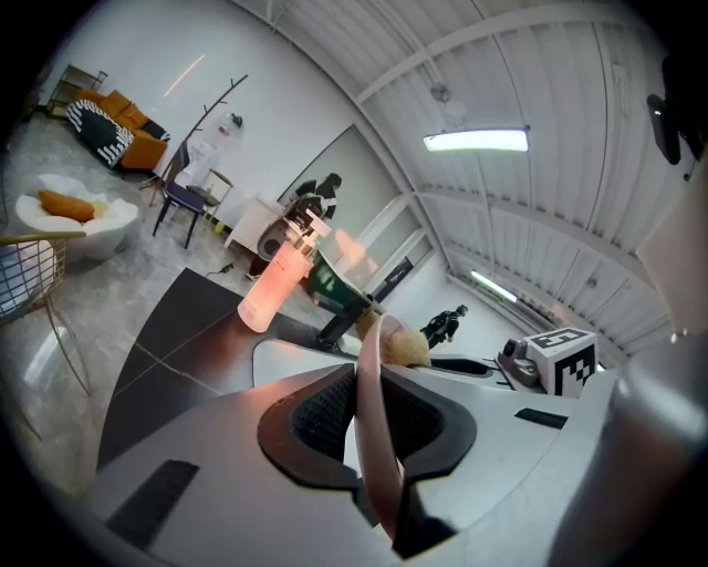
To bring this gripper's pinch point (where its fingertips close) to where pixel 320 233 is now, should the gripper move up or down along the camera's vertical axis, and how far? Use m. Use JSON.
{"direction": "up", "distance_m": 0.141}

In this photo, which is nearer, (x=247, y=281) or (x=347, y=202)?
(x=247, y=281)

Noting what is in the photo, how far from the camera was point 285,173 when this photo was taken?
6.785ft

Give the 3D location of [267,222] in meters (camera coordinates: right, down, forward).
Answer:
(-1.132, -0.741, 1.855)

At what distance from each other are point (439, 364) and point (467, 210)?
324.9 cm

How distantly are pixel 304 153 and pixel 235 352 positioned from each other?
108.79 inches

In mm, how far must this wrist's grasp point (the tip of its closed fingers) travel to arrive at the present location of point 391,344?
67

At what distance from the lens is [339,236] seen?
9.916 ft

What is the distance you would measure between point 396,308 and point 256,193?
4.056m

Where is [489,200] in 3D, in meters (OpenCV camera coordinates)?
(1.807, -1.128, 1.855)

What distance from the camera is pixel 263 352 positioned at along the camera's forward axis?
28.3cm

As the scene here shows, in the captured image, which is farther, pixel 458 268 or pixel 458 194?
pixel 458 268

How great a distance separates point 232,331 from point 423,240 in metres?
4.388

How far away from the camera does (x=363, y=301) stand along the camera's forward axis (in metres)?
0.456

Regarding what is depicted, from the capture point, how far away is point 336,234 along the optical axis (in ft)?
9.769

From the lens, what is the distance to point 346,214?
113.30 inches

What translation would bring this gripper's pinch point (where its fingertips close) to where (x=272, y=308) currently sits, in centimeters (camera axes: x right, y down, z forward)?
(-17.9, -0.2, 19.9)

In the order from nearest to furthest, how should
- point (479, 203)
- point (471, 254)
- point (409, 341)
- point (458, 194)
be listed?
point (409, 341), point (479, 203), point (458, 194), point (471, 254)

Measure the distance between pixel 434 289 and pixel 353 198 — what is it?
145.51 inches

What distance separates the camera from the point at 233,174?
1.718 metres

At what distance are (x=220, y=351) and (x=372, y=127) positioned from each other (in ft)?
11.030

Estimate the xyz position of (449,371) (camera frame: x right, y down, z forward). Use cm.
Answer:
(9.2, 9.1, 14.7)

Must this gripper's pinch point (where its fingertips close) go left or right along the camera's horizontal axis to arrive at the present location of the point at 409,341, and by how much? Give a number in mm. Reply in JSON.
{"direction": "right", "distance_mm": 46}

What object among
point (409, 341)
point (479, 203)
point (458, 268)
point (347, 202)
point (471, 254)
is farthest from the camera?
point (458, 268)

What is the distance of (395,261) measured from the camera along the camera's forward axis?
3.798 meters

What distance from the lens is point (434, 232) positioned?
384.6 cm

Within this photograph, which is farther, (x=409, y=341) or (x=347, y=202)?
(x=347, y=202)
